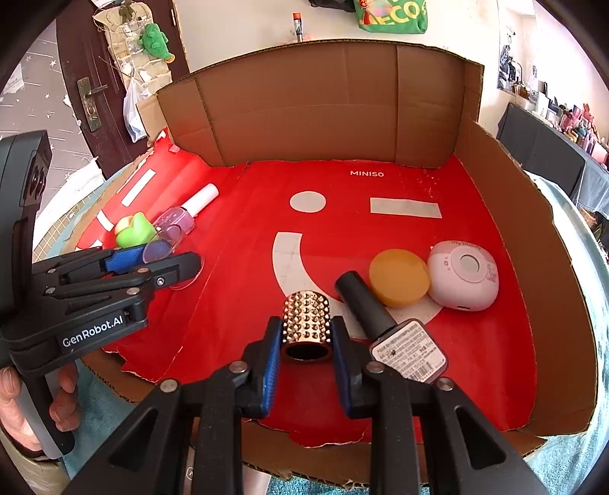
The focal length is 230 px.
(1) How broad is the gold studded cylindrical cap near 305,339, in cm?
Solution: 2.3 centimetres
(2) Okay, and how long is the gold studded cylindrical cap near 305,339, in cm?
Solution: 3.7 centimetres
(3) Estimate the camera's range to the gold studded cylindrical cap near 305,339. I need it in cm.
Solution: 10.3 centimetres
